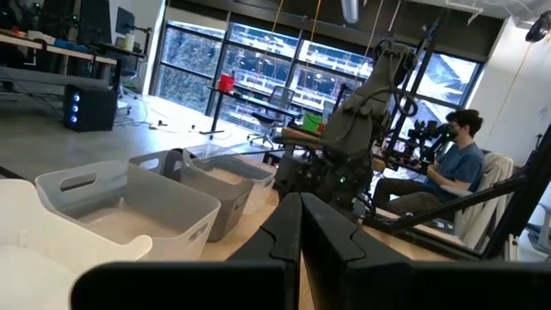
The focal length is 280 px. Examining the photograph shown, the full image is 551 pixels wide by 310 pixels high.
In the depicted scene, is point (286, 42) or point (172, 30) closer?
point (286, 42)

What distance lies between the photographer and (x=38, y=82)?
9.722 feet

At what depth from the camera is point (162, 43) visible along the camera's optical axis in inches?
197.71

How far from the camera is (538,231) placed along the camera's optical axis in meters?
2.593

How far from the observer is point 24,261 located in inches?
12.02

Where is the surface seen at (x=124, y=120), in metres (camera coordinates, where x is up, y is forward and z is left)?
(0.541, 4.000, 2.206)

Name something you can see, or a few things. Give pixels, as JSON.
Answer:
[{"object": "seated person", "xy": [452, 168]}]

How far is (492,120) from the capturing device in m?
3.467

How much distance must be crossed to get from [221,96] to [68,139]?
2.373 meters

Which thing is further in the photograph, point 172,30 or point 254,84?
point 172,30

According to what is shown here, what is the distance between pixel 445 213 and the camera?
2.164 ft

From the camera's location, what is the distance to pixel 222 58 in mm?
4650

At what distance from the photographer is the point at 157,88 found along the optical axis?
16.874ft

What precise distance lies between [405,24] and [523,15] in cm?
122.8

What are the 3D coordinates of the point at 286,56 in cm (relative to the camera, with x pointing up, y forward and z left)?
(155.7, 428.5, -13.8)

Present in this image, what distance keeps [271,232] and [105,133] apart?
385.2 centimetres

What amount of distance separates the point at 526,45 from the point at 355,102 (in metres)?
4.174
